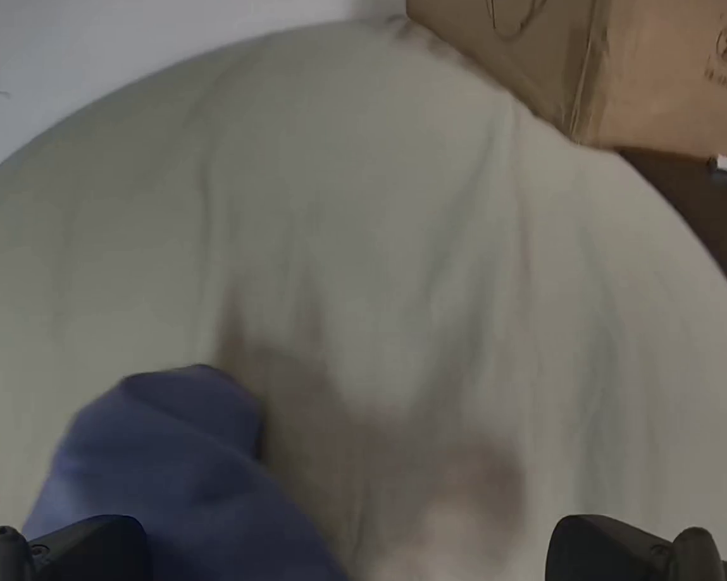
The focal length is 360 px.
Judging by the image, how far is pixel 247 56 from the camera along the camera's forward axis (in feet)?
1.581

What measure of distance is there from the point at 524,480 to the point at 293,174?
22.0 cm

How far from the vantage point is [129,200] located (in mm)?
252

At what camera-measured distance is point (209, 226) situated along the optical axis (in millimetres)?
212

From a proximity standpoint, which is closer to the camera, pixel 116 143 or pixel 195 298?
pixel 195 298

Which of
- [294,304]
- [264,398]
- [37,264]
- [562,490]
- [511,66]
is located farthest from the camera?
[511,66]

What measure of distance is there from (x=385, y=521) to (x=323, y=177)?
0.201m

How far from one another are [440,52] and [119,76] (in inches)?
25.92

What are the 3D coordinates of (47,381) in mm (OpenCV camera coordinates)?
(-189, 45, 154)

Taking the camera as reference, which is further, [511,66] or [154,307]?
[511,66]

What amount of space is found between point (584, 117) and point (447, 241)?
0.606 ft

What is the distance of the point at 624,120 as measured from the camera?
229 mm

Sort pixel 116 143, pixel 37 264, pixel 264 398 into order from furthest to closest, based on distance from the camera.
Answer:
pixel 116 143 > pixel 37 264 > pixel 264 398

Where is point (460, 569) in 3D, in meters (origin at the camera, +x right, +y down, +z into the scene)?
(0.035, 0.092, 0.093)

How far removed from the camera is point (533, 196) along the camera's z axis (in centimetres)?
20.7

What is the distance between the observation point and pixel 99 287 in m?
0.193

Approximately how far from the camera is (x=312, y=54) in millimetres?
434

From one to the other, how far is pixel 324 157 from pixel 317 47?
1.136 ft

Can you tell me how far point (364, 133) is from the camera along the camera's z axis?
26.4 cm

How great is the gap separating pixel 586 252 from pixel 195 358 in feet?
0.690

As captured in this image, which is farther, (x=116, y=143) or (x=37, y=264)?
(x=116, y=143)

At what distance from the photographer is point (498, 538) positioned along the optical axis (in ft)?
0.322

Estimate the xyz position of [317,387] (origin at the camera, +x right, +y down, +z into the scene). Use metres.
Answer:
(-0.019, 0.039, 0.140)
